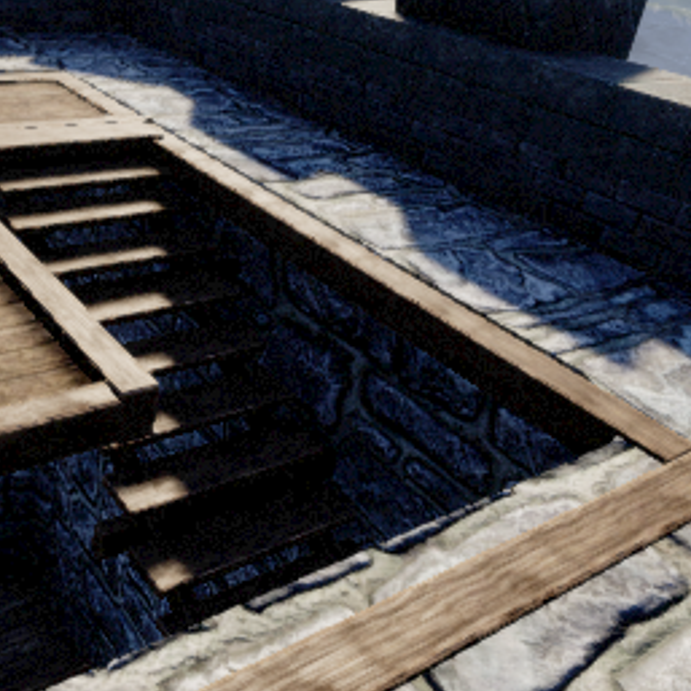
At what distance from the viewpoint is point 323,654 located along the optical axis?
255cm

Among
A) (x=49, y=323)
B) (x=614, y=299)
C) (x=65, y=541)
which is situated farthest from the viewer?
(x=65, y=541)

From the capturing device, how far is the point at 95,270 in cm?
526

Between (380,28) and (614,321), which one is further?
(380,28)

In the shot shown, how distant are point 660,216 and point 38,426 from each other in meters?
4.01

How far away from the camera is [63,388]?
3338 millimetres

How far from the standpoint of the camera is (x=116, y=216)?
5525 mm

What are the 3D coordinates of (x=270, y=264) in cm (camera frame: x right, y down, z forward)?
(-54, -57, 594)

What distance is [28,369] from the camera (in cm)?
339

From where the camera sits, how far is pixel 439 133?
6542 mm

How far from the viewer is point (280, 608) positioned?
2687mm

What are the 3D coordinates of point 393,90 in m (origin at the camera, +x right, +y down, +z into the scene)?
(0.35, -2.01, 6.74)

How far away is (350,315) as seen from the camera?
17.9 feet

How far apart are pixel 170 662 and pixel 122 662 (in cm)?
13

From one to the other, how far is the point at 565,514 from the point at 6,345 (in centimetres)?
225

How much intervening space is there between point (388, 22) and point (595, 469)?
13.7 ft

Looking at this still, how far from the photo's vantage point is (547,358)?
4.37 metres

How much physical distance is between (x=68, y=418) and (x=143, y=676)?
108 centimetres

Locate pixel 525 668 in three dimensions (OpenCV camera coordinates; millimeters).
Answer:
(471, 892, 2758)

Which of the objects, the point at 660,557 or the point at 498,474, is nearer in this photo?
the point at 660,557

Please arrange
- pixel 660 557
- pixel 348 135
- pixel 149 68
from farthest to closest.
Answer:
pixel 149 68 → pixel 348 135 → pixel 660 557

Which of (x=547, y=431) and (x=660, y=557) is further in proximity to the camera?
(x=547, y=431)

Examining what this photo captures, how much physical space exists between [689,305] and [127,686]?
411 centimetres
